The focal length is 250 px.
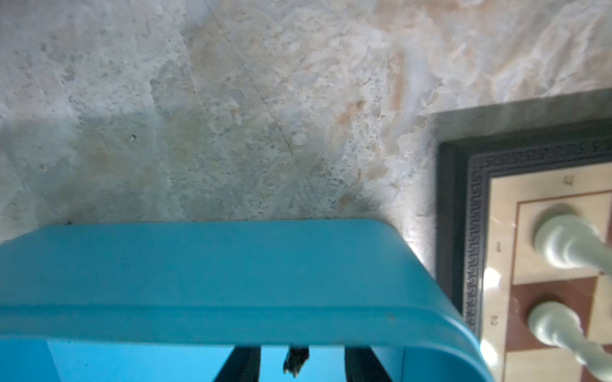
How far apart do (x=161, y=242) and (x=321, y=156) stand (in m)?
0.069

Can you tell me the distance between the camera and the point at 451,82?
3.76 inches

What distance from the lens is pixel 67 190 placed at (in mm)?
110

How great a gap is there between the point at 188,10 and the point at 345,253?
9.9 centimetres

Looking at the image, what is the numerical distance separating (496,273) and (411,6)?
0.097 metres

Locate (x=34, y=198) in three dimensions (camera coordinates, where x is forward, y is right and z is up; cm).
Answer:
(11.1, -12.3, -0.3)

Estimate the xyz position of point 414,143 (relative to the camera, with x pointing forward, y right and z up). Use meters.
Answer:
(0.101, 0.043, 0.018)

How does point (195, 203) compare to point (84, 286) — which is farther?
point (195, 203)

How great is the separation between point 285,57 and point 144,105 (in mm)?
59

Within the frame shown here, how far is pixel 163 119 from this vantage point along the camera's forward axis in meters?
0.101

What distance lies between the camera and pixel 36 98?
0.100 metres

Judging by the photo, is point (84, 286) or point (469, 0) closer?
point (84, 286)

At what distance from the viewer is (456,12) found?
0.090 meters

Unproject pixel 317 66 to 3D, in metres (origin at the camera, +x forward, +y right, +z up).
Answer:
(0.095, 0.004, 0.044)

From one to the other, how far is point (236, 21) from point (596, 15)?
12.6cm

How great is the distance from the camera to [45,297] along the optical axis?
0.065 m

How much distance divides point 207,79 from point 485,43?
0.340ft

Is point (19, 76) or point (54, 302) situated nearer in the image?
point (54, 302)

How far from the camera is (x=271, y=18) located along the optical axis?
0.092m

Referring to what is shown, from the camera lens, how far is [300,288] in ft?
0.217

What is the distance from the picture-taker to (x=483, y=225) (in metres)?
0.092
